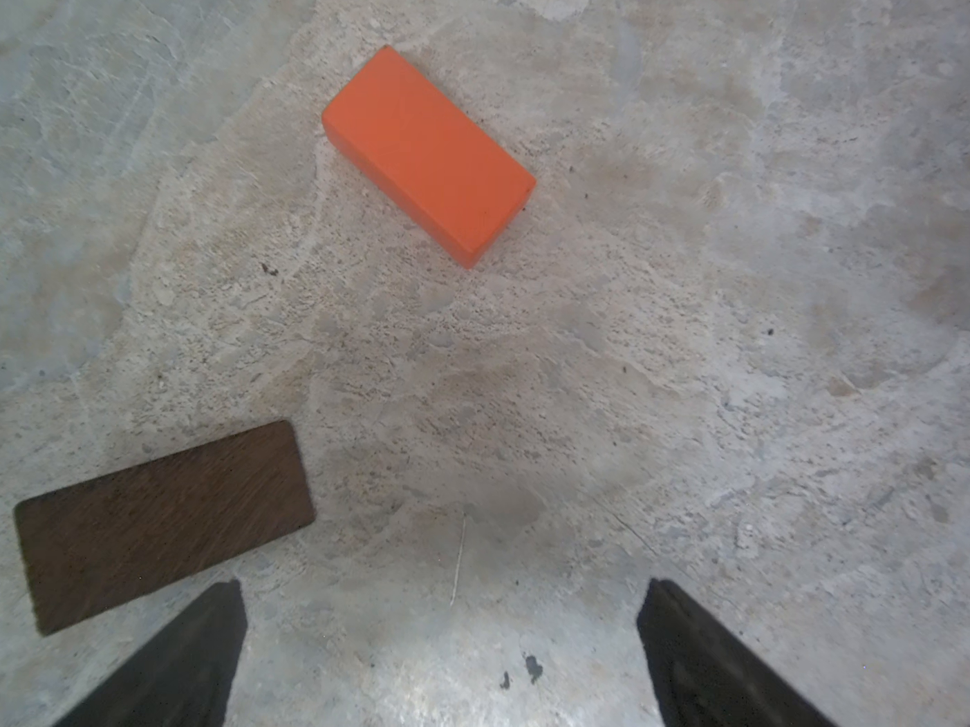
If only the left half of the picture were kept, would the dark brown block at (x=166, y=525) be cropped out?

no

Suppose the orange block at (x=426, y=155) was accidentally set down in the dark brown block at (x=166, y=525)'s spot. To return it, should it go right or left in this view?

right

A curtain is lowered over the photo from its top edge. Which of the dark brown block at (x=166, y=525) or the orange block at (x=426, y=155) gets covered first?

the orange block

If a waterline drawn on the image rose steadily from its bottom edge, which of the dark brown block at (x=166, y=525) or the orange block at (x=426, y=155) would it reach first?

the dark brown block

